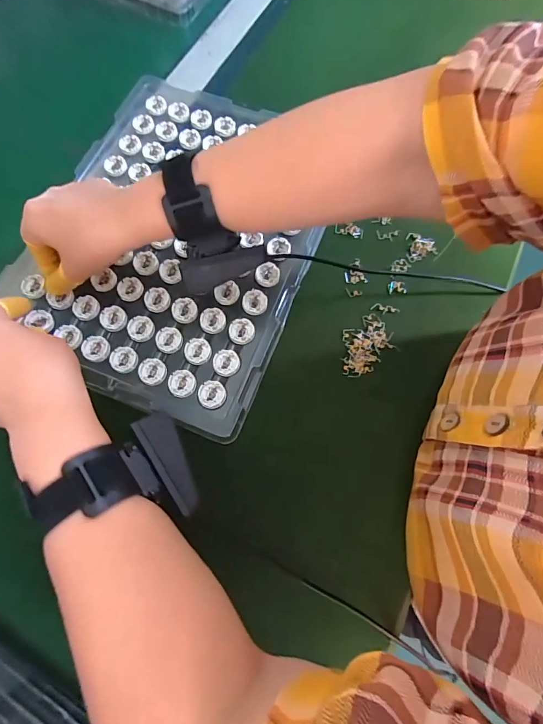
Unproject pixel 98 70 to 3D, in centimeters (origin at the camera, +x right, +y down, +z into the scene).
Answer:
(-27.4, -46.0, 57.7)

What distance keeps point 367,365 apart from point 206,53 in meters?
0.454

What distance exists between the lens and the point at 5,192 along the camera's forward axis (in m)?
0.488

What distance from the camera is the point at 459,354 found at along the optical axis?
263 millimetres

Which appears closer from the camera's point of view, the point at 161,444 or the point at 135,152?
the point at 161,444

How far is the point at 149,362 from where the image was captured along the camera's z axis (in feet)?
1.051

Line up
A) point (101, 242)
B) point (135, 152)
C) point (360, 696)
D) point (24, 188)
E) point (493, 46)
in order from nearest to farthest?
point (360, 696) < point (493, 46) < point (101, 242) < point (135, 152) < point (24, 188)

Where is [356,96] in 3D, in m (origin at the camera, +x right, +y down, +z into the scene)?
(0.050, -0.158, 0.226)

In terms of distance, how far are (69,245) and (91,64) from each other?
19.43 inches

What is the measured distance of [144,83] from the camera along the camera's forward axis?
42.8 cm

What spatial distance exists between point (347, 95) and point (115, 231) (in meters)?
0.179

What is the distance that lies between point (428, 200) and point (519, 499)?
190 mm

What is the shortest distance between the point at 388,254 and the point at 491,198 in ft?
0.577

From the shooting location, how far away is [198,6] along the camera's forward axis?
0.509 m

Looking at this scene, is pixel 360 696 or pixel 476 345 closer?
pixel 360 696

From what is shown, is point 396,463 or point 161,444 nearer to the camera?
point 161,444

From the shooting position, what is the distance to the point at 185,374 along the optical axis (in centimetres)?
32.0

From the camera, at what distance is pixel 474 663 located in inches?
6.35

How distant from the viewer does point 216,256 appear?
0.950 ft

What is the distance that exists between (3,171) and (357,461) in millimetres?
562

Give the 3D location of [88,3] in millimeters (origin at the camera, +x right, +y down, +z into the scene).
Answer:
(-268, -523, 532)

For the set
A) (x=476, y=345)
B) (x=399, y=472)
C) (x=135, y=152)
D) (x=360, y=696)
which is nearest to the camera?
(x=360, y=696)

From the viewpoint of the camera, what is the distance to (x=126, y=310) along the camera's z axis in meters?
0.337
